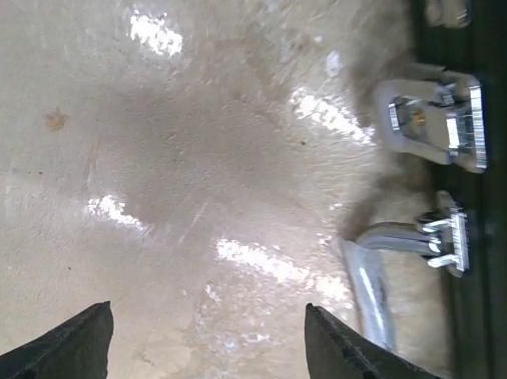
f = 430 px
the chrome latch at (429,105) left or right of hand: right
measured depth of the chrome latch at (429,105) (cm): 12.6
